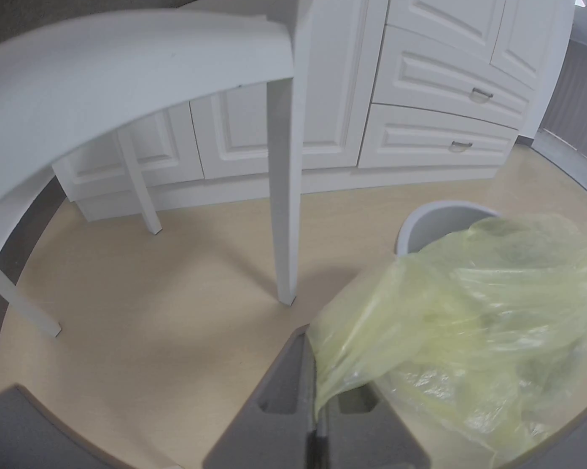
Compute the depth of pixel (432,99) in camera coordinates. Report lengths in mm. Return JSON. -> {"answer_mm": 447}
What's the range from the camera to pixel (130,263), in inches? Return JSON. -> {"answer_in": 17.0}
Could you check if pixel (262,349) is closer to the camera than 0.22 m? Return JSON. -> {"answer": false}
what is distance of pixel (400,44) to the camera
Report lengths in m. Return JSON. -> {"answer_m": 0.339}
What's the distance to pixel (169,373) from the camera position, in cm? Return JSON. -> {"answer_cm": 29.0}
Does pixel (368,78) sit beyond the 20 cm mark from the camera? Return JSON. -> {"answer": true}
